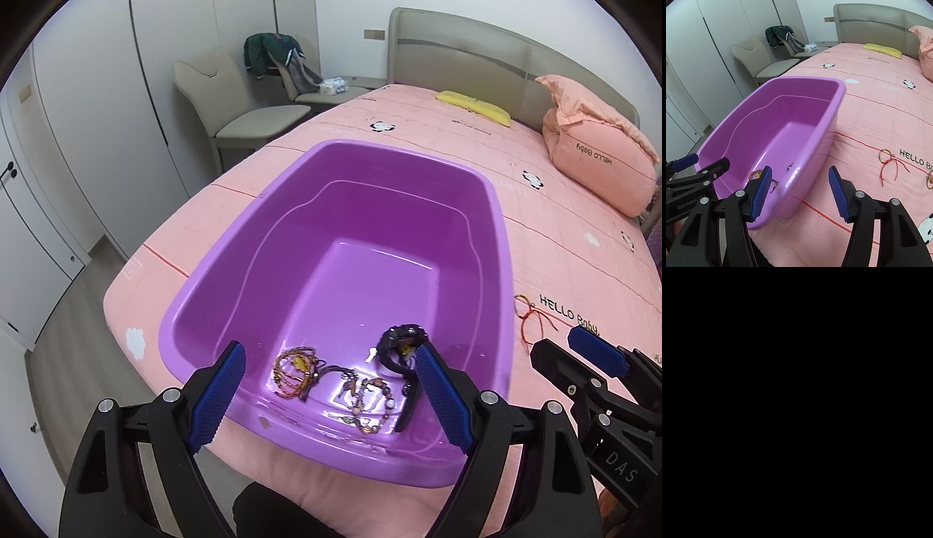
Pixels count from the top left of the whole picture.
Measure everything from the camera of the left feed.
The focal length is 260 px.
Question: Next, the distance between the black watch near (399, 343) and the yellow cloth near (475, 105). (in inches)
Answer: Roughly 59.4 in in a straight line.

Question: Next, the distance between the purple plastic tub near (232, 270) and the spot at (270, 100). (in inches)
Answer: Roughly 68.1 in in a straight line.

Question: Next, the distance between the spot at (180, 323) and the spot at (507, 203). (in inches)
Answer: Roughly 28.8 in in a straight line.

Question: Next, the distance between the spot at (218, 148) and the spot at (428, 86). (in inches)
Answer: Roughly 54.3 in in a straight line.

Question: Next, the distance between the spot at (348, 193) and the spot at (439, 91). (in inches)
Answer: Roughly 60.9 in in a straight line.

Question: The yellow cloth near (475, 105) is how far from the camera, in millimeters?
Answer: The yellow cloth near (475, 105) sits about 1048 mm away.

